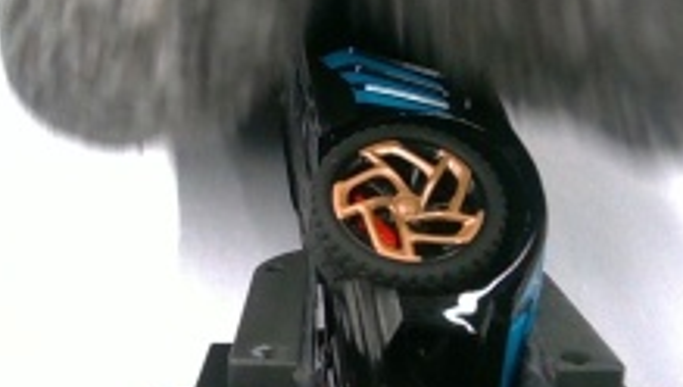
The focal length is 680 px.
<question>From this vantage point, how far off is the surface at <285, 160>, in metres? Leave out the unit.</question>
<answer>0.164</answer>
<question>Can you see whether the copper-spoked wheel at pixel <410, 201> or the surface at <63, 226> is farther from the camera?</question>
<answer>surface at <63, 226></answer>
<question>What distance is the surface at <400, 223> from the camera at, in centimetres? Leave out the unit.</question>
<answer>7.7</answer>
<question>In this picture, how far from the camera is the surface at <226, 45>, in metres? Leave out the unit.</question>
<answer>0.090</answer>
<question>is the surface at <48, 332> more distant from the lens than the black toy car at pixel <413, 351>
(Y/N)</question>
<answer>Y</answer>
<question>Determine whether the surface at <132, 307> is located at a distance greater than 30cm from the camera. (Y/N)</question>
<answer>N</answer>
